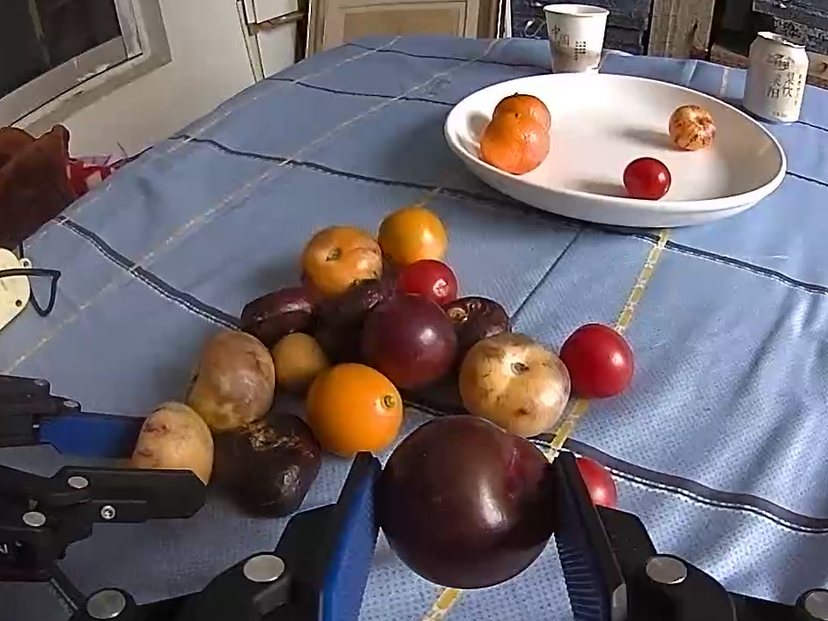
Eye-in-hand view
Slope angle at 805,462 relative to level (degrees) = 0 deg
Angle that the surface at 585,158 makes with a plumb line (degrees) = 89 deg
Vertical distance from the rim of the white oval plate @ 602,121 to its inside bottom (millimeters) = 32 mm
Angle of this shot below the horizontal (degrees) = 41 deg
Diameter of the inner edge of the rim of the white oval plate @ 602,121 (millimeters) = 246 mm
